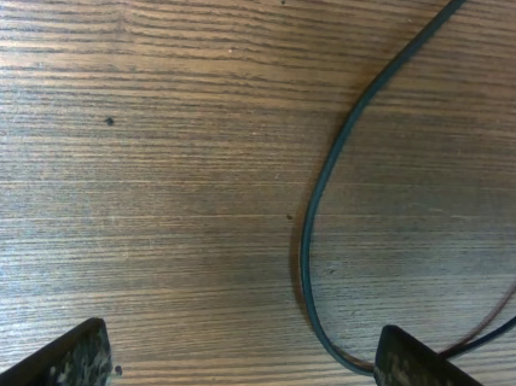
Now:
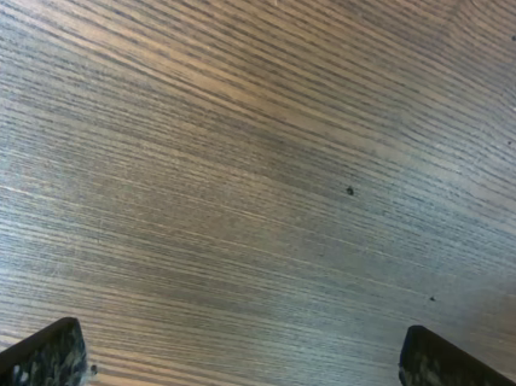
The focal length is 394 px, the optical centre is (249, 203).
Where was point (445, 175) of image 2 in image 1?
[219, 66]
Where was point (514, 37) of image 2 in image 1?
out of view
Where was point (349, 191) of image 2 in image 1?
[108, 121]
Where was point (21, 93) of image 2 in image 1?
out of view
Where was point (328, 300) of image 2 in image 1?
[156, 253]
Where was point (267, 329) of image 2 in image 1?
[104, 303]
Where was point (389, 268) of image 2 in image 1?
[211, 196]
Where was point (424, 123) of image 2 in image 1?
[156, 12]
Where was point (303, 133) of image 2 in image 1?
[12, 71]
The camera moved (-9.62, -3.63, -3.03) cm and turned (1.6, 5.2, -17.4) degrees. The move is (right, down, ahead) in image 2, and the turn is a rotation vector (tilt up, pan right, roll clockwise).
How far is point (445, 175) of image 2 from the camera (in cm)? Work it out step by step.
In image 1: (219, 66)
Lens distortion: small
Corrected for the turn = (219, 66) rotated by (-1.6, -5.2, 17.4) degrees = (224, 69)
Disparity in x = 224 - 445 = -221 px
Pixels from centre = 224 - 249 = -25 px
Depth = (focal length * move right - pixels from centre * move ahead) / disparity = (394 * (-9.62) - (-25) * (-3.03)) / (-221) = (-3790.28 - 75.75) / (-221) = -3866.03 / (-221) = 17.5 cm
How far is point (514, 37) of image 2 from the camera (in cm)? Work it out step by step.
In image 1: out of view, so can't triangulate
Estimated depth: about 15.6 cm
